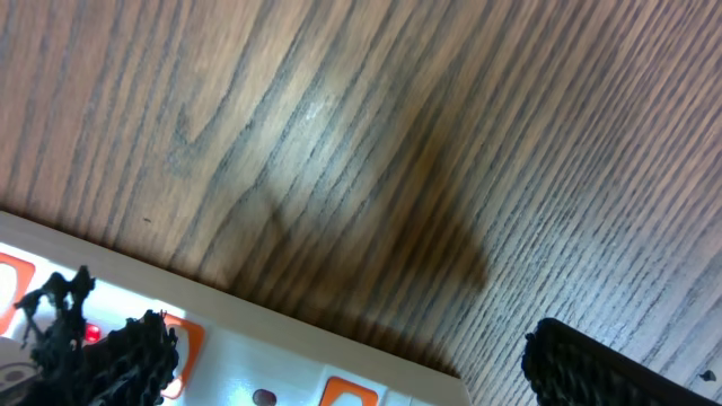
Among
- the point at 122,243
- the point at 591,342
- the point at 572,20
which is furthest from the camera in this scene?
the point at 122,243

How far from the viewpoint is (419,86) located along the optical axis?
0.354ft

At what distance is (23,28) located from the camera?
4.54 inches

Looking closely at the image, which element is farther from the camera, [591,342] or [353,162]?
[353,162]

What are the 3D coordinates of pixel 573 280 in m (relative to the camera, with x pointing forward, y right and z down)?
(0.114, 0.068, 0.025)

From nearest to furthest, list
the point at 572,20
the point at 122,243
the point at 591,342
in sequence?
1. the point at 591,342
2. the point at 572,20
3. the point at 122,243

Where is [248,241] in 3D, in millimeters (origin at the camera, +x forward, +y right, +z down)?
(122, -36, 14)

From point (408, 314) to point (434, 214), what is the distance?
0.114 feet

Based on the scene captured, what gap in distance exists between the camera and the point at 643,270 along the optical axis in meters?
0.112

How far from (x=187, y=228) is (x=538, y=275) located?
0.116 meters

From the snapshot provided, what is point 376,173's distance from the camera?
0.114 m

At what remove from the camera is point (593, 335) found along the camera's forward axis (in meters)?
0.117

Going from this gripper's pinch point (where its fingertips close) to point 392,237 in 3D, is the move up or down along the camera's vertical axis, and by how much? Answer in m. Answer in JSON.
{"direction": "up", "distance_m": 0.023}

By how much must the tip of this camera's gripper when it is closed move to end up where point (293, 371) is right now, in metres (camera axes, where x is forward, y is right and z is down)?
(0.010, -0.018, 0.014)

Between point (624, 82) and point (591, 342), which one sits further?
point (624, 82)

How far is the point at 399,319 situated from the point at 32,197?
13.4 centimetres

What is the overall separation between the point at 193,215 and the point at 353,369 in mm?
71

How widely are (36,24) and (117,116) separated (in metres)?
0.037

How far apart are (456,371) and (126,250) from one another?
0.396ft

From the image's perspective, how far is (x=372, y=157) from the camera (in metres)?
0.113

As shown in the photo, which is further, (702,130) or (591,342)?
(702,130)

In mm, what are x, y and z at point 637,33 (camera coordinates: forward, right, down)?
(100, 77, -46)

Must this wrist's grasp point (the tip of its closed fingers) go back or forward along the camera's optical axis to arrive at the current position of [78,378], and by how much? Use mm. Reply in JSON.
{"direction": "back", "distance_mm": 32}

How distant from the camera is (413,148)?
111 millimetres

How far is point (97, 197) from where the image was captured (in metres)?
0.124

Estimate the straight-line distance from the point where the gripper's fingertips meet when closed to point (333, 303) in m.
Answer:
0.029

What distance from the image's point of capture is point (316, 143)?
11.4cm
